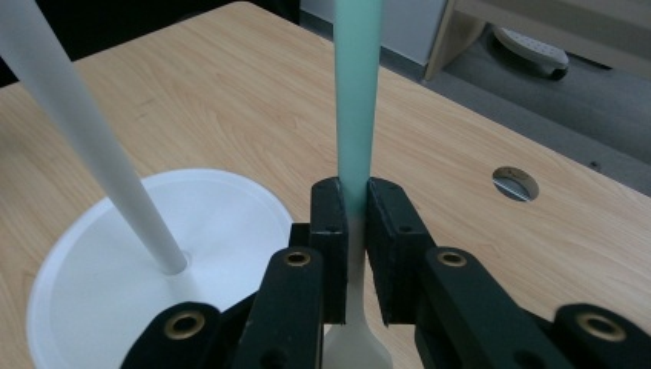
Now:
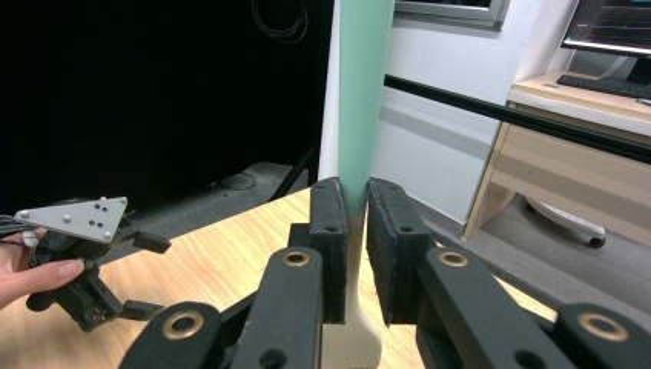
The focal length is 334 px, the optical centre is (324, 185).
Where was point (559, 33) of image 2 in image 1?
out of view
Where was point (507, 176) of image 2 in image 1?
[472, 1]
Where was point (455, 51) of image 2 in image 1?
out of view
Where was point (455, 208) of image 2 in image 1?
[415, 47]
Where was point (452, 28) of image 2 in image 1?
out of view
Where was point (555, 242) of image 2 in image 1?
[517, 77]
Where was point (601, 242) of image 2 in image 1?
[562, 73]
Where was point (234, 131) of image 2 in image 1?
out of view
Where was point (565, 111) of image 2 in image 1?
out of view
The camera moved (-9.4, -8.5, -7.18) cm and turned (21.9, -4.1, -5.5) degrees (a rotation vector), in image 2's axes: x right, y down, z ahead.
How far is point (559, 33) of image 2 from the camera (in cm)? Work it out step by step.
Match in image 1: out of view, so can't triangulate
Estimated depth: about 134.2 cm
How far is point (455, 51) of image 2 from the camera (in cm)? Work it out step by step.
Match in image 1: out of view, so can't triangulate
Estimated depth: about 133.9 cm
